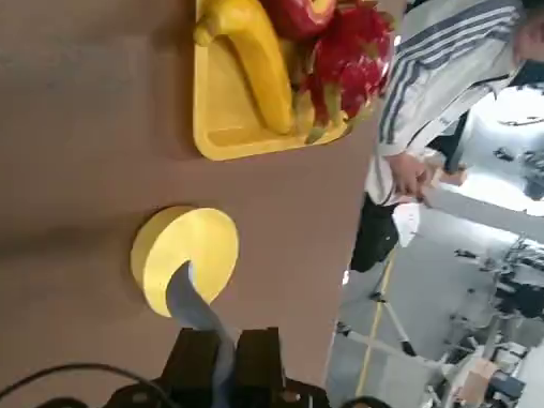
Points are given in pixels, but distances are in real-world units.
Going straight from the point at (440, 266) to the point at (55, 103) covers 411.2 cm.
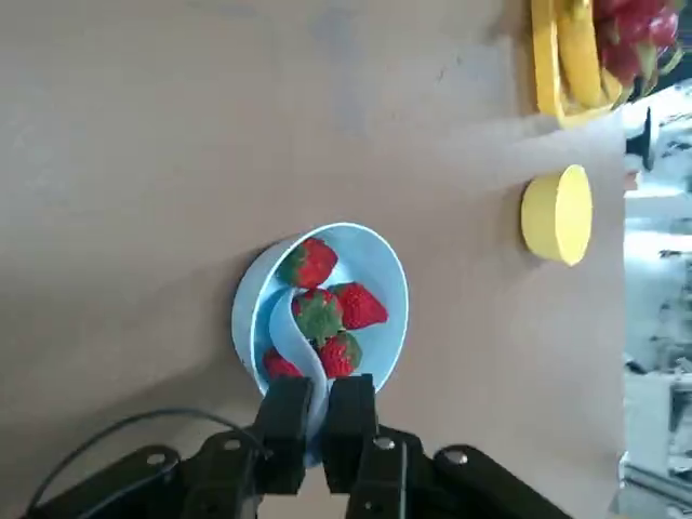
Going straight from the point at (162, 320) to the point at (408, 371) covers 22.1 cm.
